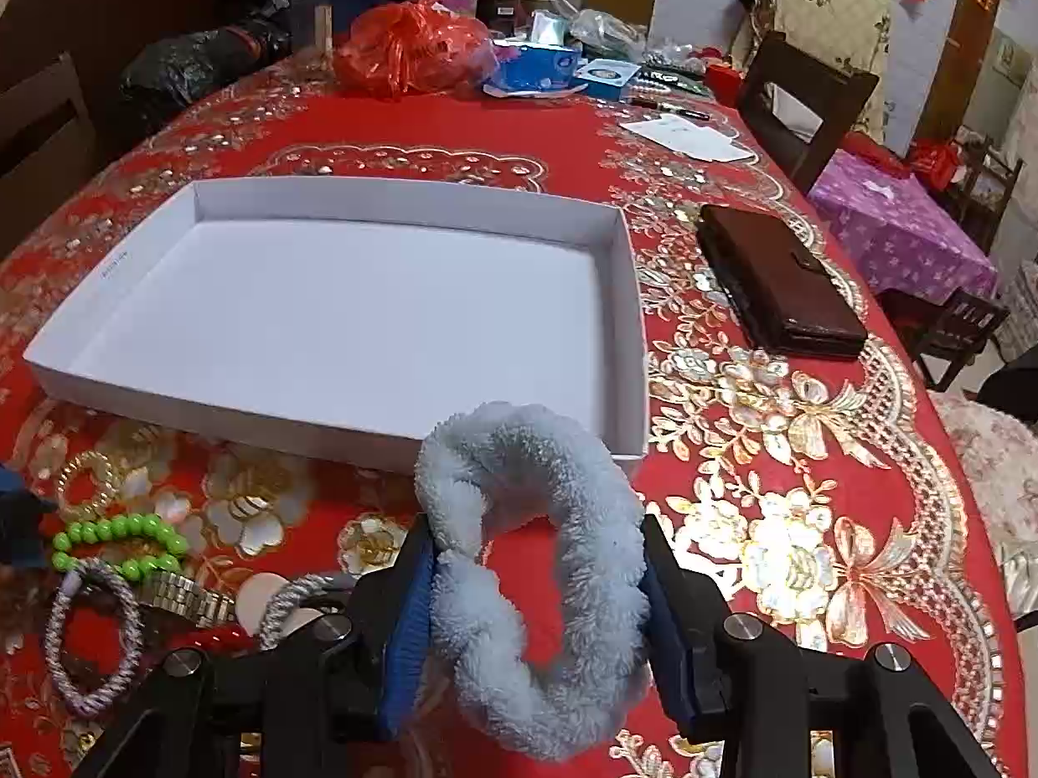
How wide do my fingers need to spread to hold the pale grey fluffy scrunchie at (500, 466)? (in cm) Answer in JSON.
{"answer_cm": 4.1}

